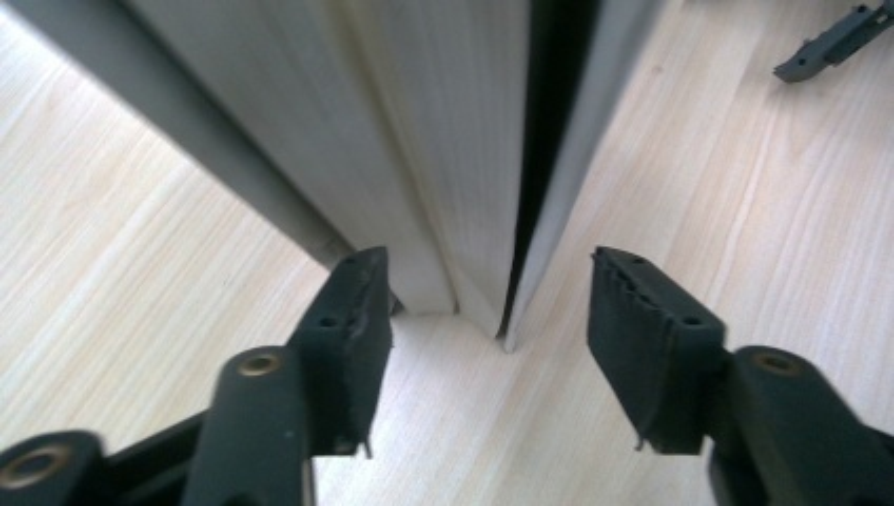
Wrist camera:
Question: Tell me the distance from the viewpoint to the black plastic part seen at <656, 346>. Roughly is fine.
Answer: 0.09 meters

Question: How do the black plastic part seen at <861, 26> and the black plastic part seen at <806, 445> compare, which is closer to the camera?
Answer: The black plastic part seen at <806, 445>

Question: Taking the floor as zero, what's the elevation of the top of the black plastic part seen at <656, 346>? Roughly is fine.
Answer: 0.13 meters

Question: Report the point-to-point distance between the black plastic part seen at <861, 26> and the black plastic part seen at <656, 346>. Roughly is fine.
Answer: 0.22 meters

